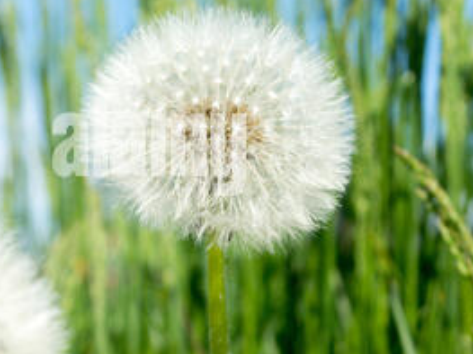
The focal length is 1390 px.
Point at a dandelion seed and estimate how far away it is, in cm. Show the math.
Location: (256, 99)
Edge pixels: (98, 78), (348, 178)
Apparent span = √((348 − 98)² + (178 − 78)²) = 269 px
Actual span ≈ 4.6 cm
Depth = focal length × actual span ÷ apparent span = 1390 × 4.6 ÷ 269 = 23.8 cm
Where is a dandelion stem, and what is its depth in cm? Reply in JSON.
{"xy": [218, 335], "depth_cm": 22.5}
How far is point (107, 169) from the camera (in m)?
0.24
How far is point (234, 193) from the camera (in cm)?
23.2
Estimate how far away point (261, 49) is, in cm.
24.0
